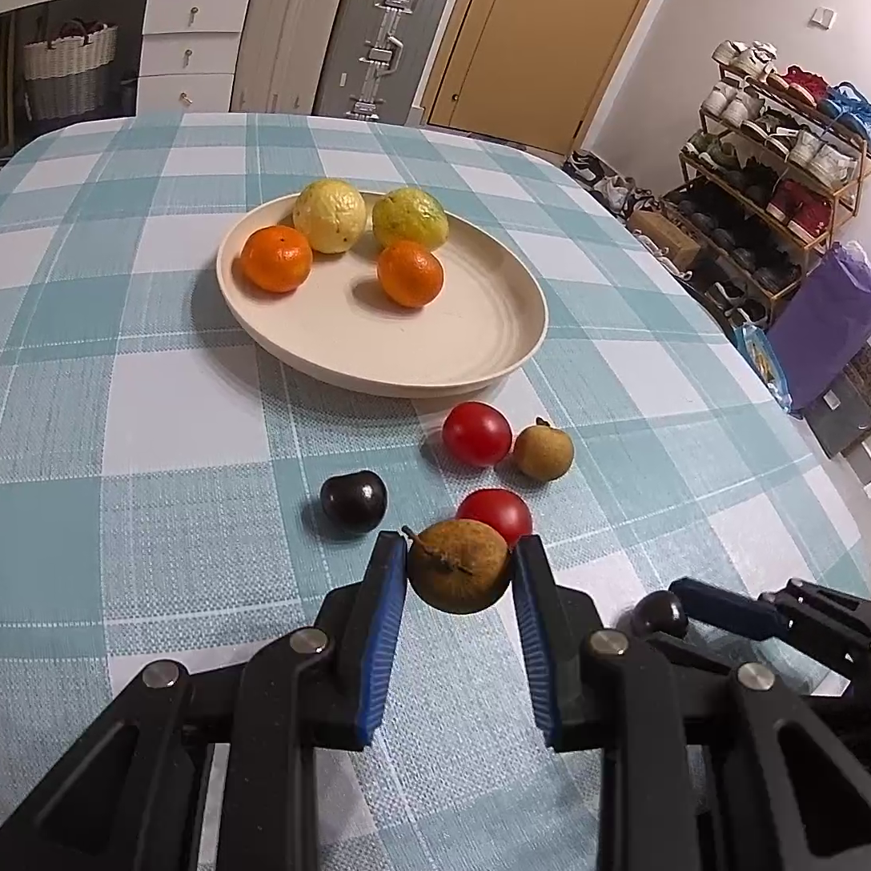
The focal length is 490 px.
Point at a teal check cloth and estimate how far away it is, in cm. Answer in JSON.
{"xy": [78, 476], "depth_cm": 18.2}
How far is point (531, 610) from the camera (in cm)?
9.1
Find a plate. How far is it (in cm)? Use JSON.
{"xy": [341, 331], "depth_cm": 29.8}
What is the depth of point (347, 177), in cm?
46.3
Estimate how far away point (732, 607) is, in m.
0.210
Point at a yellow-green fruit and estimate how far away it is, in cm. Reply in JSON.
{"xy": [327, 209], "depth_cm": 31.0}
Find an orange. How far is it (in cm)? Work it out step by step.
Location: (412, 278)
Endpoints: (385, 249), (433, 298)
Size in the image = sqrt((433 - 385)^2 + (298 - 249)^2) = 69 px
Physical size ≈ 4.6 cm
Depth = focal length * physical size / size in the image = 490 * 4.6 / 69 = 32.7 cm
